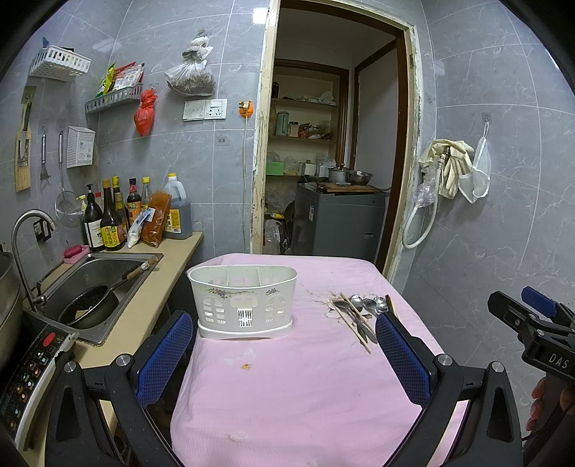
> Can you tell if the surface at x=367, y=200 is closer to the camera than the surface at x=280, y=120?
Yes
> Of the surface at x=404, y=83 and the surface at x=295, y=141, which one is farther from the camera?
The surface at x=295, y=141
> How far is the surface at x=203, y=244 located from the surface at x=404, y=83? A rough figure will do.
About 1292 mm
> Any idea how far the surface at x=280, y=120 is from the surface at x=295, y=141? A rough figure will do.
About 278 mm
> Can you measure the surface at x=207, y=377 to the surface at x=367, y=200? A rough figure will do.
About 1346 mm
